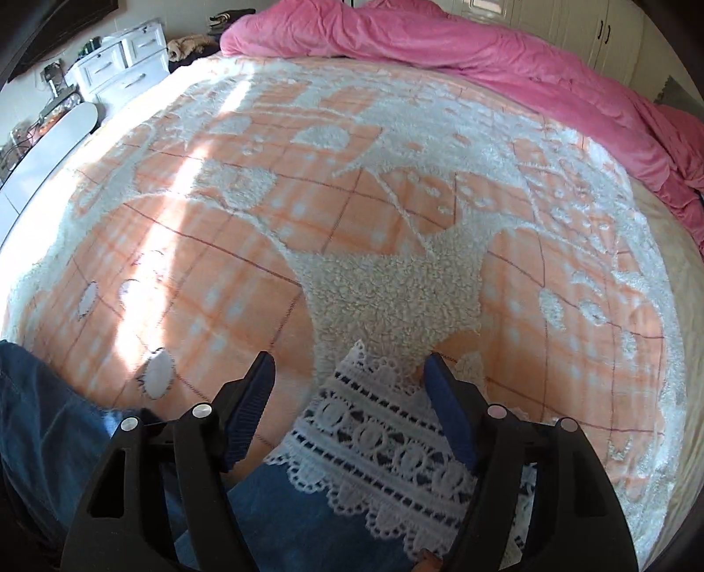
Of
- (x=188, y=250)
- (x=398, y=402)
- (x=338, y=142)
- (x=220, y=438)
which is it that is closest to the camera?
(x=220, y=438)

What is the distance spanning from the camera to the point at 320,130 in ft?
0.755

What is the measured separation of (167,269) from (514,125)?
1.393 feet

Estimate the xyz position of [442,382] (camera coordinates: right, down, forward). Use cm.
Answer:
(3.6, 3.6, 9.6)

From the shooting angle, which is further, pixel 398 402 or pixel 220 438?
pixel 398 402

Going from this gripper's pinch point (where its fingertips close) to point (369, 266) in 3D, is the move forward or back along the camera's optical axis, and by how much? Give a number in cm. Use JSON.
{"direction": "forward", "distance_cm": 2.3}

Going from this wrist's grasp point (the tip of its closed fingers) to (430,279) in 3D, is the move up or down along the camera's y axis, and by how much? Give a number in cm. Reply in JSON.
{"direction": "up", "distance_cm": 4.2}

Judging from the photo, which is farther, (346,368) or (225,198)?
(225,198)

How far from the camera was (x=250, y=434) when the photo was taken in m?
0.081

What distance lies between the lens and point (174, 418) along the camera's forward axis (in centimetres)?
11.1

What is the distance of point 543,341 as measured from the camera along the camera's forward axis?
128 mm

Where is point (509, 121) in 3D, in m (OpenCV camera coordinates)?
(0.224, -0.235, 0.275)

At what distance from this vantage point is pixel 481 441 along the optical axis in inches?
2.52

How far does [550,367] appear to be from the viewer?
0.120 meters

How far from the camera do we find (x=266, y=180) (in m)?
0.193

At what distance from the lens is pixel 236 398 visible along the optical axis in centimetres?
8.0

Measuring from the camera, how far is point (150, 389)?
0.116 m

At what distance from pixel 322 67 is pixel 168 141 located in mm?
307

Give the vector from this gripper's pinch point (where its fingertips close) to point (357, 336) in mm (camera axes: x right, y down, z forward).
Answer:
(3, -13, 4)

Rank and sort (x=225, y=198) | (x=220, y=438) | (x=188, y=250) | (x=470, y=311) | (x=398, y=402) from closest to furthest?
(x=220, y=438), (x=398, y=402), (x=470, y=311), (x=188, y=250), (x=225, y=198)

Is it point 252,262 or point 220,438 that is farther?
point 252,262

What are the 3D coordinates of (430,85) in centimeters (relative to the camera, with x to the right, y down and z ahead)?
(12.8, -32.5, 32.5)

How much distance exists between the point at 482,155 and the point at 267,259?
21.8 cm

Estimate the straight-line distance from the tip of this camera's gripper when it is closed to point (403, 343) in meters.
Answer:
0.027

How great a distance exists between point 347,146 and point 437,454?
0.233 meters

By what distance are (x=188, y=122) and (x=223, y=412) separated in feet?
1.247

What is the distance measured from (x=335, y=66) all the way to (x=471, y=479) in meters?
0.575
